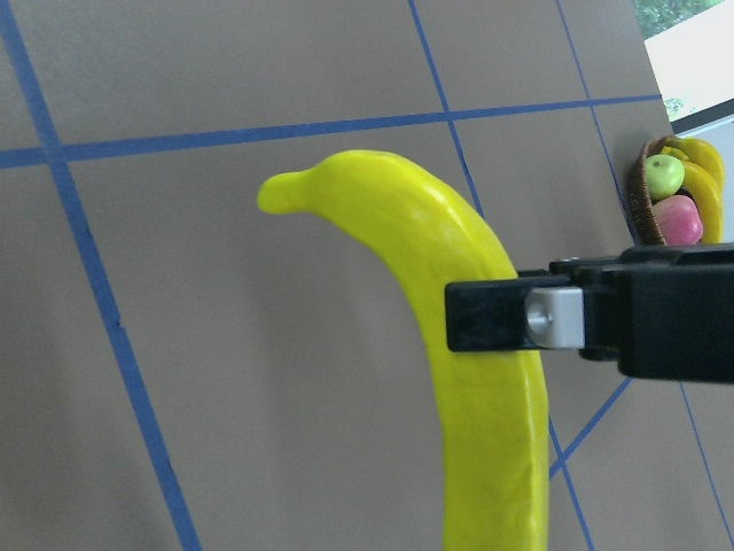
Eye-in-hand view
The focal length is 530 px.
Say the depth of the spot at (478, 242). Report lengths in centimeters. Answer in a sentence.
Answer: The spot at (478, 242) sits 16.4 cm from the camera.
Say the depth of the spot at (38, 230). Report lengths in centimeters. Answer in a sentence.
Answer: The spot at (38, 230) sits 28.7 cm from the camera.
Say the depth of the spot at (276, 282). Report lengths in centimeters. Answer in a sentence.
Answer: The spot at (276, 282) sits 38.3 cm from the camera.
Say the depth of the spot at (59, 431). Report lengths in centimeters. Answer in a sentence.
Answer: The spot at (59, 431) sits 27.5 cm from the camera.
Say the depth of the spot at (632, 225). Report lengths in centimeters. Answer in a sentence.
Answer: The spot at (632, 225) sits 86.0 cm from the camera.
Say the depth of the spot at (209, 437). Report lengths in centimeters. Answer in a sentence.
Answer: The spot at (209, 437) sits 32.7 cm from the camera.
